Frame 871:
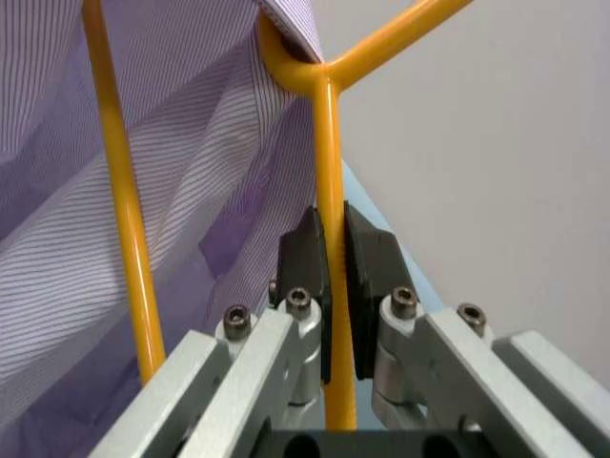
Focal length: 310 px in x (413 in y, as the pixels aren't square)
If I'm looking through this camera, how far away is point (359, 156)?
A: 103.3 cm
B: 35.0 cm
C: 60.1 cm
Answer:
C
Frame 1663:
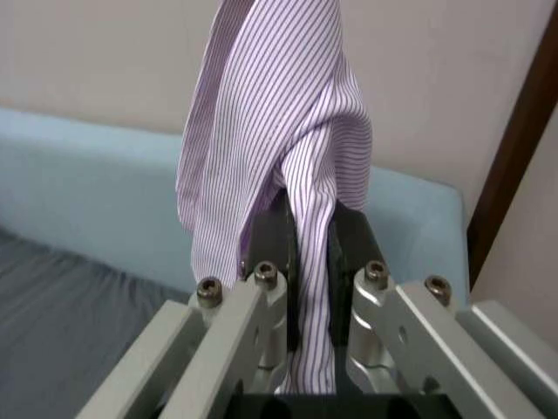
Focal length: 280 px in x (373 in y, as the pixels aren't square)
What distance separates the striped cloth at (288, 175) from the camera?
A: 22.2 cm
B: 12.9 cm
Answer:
B
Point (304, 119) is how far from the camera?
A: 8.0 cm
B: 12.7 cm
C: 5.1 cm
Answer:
B
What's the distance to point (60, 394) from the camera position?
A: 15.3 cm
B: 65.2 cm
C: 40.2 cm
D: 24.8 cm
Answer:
B
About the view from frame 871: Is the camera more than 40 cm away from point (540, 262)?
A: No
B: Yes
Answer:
B
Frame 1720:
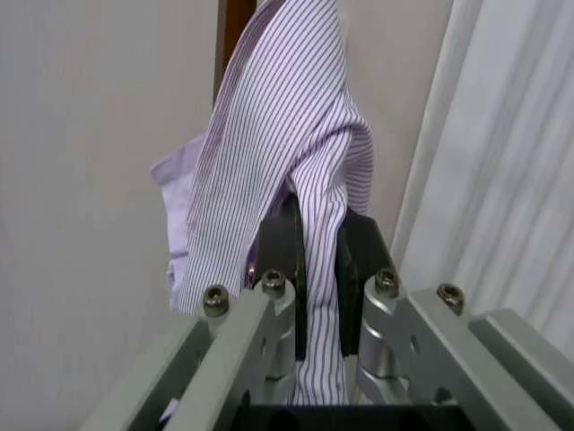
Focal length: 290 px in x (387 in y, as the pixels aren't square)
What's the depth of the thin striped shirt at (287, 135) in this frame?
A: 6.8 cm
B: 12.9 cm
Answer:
B
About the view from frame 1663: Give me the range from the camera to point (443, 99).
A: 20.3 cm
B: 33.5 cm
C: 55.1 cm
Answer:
C
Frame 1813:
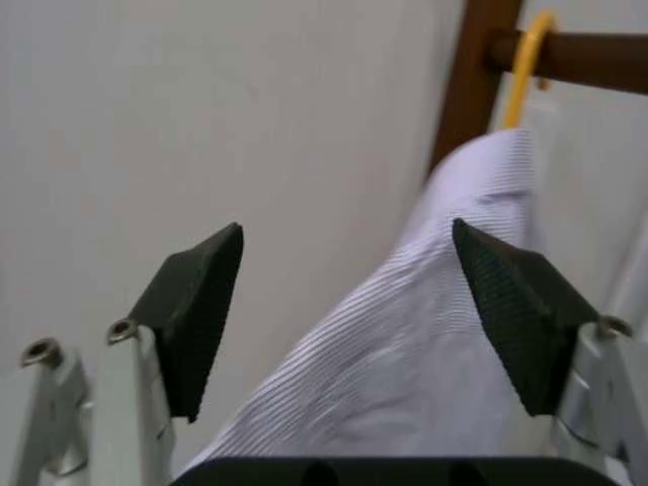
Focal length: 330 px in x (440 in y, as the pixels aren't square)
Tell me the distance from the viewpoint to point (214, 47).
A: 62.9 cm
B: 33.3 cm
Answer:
B
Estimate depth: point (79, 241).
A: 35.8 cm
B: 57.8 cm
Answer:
A
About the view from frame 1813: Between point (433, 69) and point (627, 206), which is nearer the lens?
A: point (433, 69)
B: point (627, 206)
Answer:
A
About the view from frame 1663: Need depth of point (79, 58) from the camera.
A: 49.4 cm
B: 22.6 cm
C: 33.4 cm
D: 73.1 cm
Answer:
D
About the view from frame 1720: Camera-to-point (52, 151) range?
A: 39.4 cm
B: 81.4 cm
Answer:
A
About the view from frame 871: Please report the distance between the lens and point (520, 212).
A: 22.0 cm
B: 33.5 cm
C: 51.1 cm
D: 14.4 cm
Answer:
C
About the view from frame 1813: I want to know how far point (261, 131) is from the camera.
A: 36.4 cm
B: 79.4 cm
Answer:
A
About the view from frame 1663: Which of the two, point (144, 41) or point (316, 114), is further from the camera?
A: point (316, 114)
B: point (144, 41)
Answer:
B
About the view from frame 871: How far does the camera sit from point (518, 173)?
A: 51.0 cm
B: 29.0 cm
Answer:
A
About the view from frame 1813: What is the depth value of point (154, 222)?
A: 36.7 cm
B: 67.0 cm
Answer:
A
